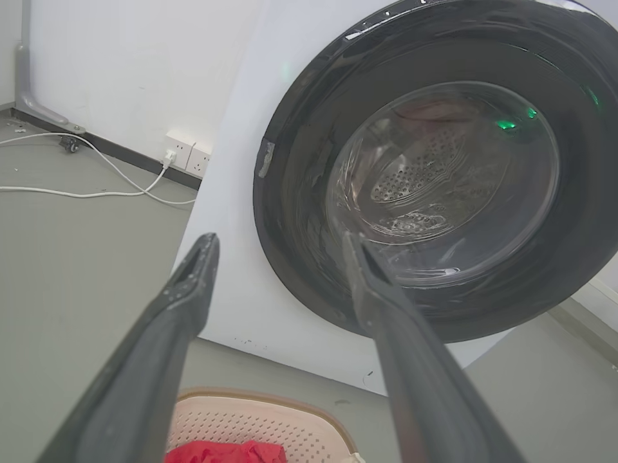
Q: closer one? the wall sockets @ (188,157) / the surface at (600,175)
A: the surface at (600,175)
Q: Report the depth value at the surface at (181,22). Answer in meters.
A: approx. 0.838 meters
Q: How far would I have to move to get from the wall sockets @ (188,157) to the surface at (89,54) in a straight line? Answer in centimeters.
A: approx. 41.7 centimeters
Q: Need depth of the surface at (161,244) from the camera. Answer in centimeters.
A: approx. 84.6 centimeters
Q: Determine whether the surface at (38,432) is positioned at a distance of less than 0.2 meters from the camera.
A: no
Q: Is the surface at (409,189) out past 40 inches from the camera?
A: no
